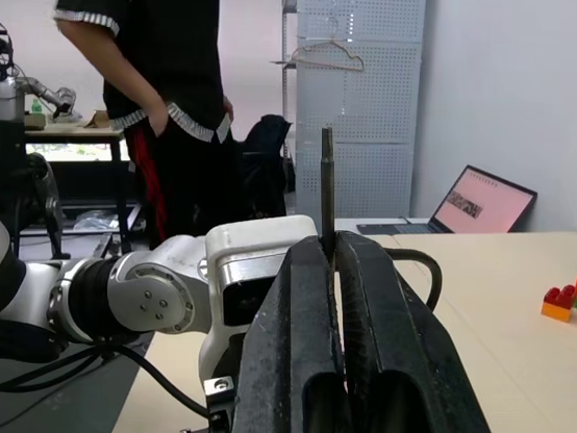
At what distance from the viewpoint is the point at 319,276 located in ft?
0.252

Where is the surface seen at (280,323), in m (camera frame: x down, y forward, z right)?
(0.018, 0.069, -0.001)

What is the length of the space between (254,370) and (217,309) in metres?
0.117

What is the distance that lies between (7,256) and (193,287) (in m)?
0.146

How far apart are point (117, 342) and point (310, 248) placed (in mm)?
278

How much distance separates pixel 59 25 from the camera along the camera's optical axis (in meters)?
0.909

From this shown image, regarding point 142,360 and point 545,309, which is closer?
point 142,360

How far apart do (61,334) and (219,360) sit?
0.602 feet

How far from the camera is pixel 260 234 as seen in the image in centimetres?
17.6

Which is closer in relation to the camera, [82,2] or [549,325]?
[549,325]

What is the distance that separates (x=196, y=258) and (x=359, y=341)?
0.745 feet

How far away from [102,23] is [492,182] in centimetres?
104.9

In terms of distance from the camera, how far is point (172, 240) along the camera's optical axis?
0.961ft

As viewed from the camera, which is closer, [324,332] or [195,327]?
[324,332]

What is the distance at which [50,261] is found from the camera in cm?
31.4

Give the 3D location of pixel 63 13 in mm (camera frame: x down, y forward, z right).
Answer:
(-450, 893, -498)

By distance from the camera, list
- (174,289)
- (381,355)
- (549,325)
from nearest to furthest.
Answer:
(381,355)
(174,289)
(549,325)

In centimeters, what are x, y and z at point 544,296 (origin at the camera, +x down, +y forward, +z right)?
(10.8, 55.5, 34.7)

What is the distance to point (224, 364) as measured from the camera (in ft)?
0.622

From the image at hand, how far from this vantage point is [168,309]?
0.277 metres

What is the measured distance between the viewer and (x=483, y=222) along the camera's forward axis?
1.154 m

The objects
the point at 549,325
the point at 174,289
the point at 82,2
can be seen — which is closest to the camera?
the point at 174,289

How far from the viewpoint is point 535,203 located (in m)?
0.990
